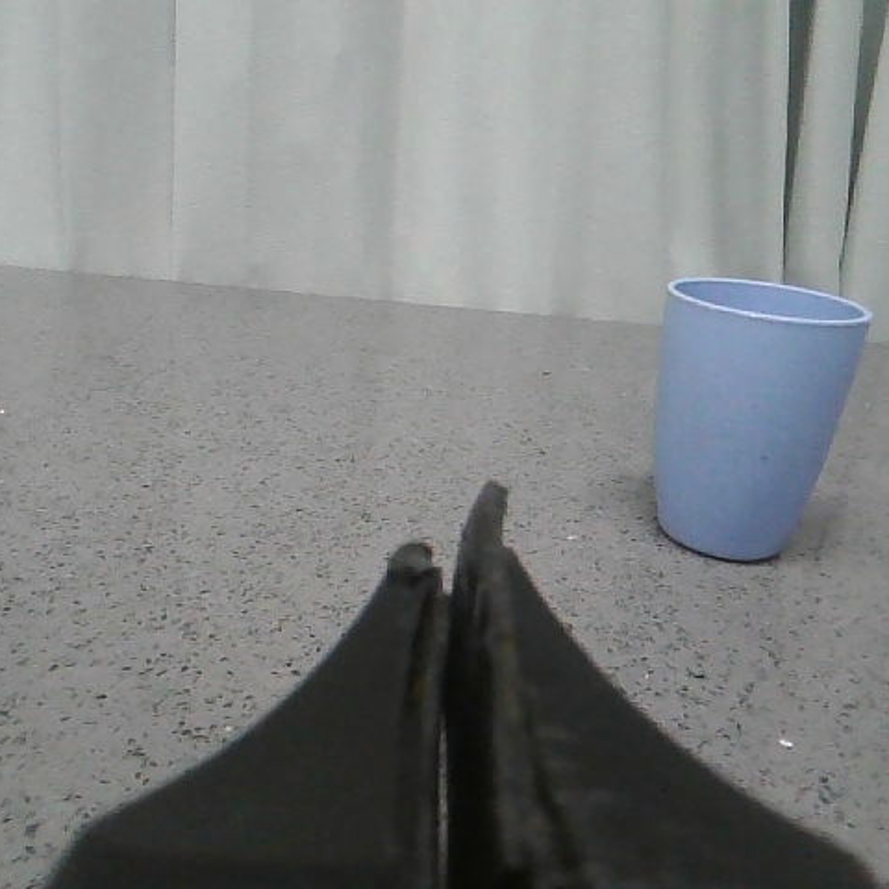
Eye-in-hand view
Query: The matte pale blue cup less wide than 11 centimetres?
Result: Yes
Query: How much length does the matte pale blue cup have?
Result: 12.2 centimetres or so.
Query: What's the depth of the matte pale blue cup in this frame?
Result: I'd say 34.3 centimetres.
